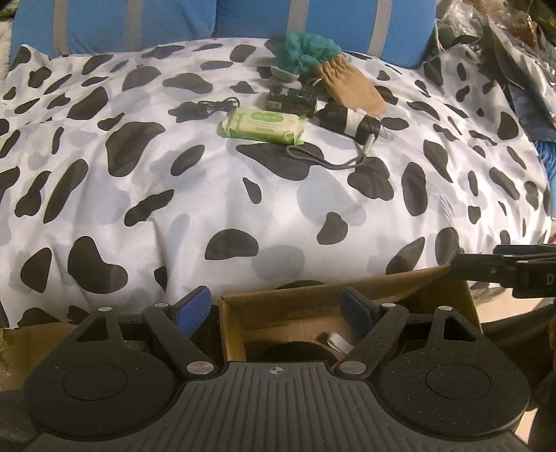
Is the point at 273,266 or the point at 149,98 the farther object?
the point at 149,98

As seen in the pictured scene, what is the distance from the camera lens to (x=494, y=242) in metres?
0.31

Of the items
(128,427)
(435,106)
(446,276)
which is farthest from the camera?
(435,106)

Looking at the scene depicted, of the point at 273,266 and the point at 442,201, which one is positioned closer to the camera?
the point at 273,266

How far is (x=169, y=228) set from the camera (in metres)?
0.23

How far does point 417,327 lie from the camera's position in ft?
0.27

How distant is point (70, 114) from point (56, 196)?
0.19 m

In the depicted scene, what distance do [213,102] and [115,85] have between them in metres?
0.20

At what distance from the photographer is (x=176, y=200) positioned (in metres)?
0.23

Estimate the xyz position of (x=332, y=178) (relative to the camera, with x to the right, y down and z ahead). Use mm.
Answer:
(67, -63, 295)

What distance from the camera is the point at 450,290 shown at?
245 millimetres

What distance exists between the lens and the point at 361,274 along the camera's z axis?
0.841 feet

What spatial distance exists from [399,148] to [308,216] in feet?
0.66

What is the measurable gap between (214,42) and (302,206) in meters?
0.49

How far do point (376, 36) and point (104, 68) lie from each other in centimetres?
67.3

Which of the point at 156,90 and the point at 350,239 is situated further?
the point at 156,90

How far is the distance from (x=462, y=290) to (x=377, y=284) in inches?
4.55

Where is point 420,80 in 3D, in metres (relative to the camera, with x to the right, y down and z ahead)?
(0.399, -0.415, 0.538)

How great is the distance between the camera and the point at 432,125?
39.0cm

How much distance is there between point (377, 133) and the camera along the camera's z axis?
32.5 cm

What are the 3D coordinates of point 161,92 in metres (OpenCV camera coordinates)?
(-0.180, -0.221, 0.337)

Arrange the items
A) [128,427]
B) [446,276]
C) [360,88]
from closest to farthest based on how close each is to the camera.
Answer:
1. [128,427]
2. [446,276]
3. [360,88]

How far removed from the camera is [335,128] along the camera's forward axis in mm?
340
